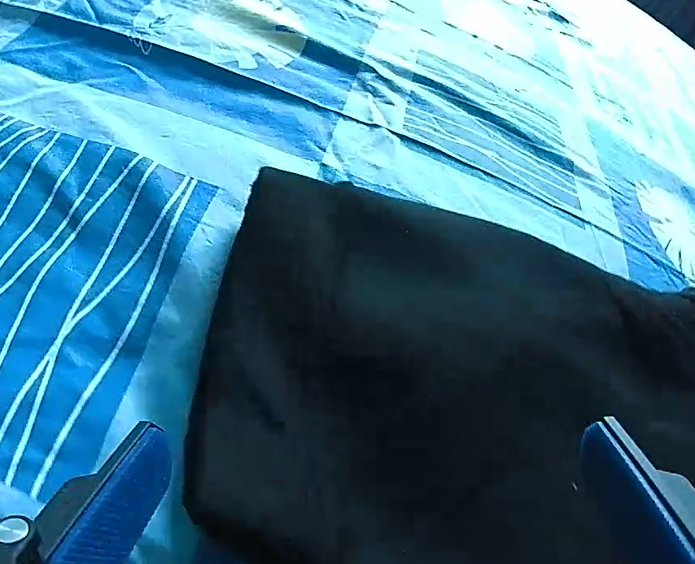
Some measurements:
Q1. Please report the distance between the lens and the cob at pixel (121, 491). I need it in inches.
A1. no cob in this image

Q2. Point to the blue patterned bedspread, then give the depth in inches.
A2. (50, 123), 8.5 inches

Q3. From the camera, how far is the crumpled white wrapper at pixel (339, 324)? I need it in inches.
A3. not in view

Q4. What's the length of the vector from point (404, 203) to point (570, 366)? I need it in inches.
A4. 4.2 inches

